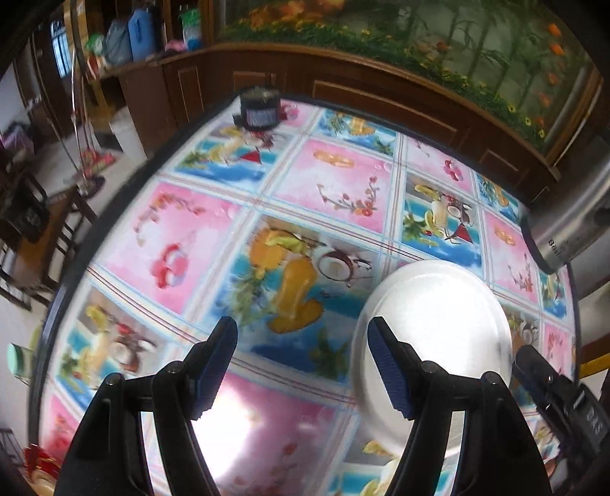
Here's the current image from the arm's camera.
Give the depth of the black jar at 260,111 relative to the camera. Approximately 269 millimeters.
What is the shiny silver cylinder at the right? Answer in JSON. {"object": "part of a robot arm"}
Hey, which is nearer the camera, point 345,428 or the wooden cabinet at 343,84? Point 345,428.
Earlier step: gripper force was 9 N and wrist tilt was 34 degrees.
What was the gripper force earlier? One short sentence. The gripper force was 9 N.
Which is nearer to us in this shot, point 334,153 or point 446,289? Point 446,289.
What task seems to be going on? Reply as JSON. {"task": "handling a white plate on a table"}
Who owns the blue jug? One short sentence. The photo can't show who owns the blue jug.
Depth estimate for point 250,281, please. Approximately 197 millimeters.
